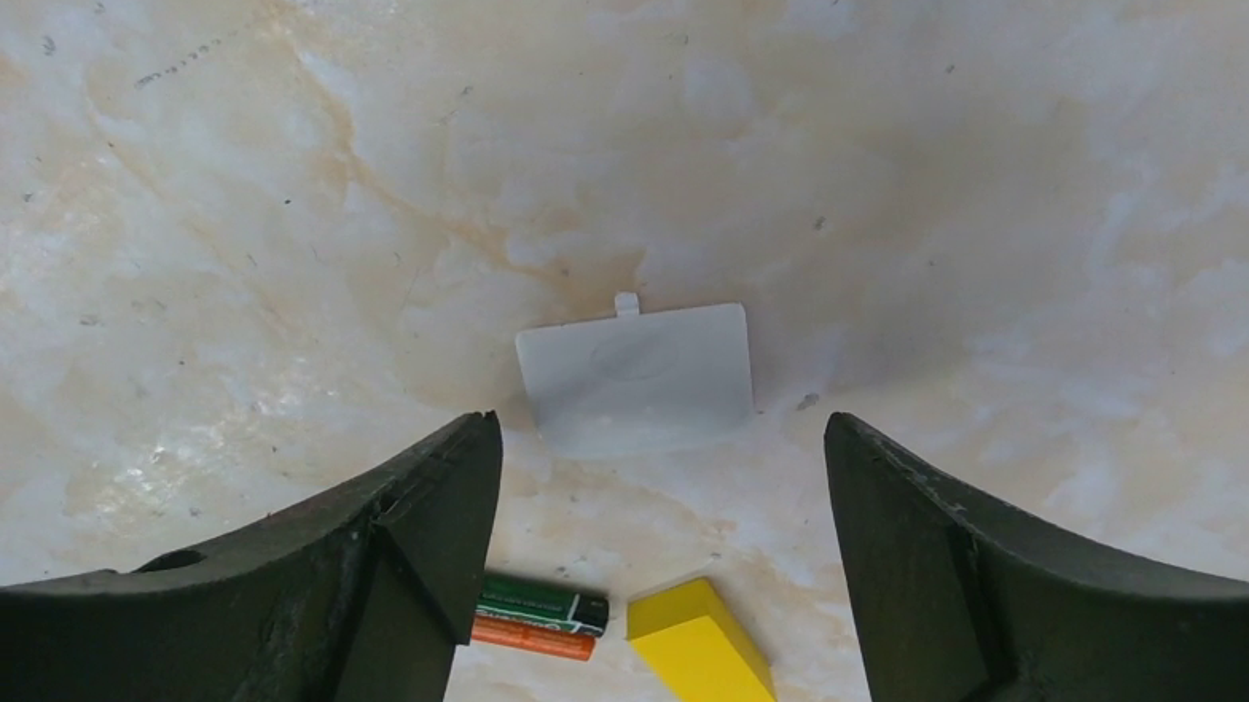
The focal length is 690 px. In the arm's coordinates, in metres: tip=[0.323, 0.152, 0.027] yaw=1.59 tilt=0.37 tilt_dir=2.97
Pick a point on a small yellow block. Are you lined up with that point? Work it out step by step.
Small yellow block: at (703, 640)
Going straight down, the gripper lands at: (654, 400)
Error right in the picture: about 0.013 m
Error up in the picture: about -0.073 m
Picture right, in the arm's axes = (cos(yaw), sin(yaw)) = (cos(1.59), sin(1.59)) = (-0.019, 1.000)
Picture up, in the arm's axes = (-sin(yaw), cos(yaw)) = (-1.000, -0.019)
Move = error right * picture right + error up * picture up = 0.013 * (-0.019, 1.000) + (-0.073) * (-1.000, -0.019) = (0.073, 0.014) m
Target = tip + move = (0.323, 0.152) + (0.073, 0.014) = (0.396, 0.166) m
Distance to move = sqrt(0.073^2 + 0.014^2) = 0.074 m
Lined up (within 0.02 m)? 0.074 >= 0.02, so no
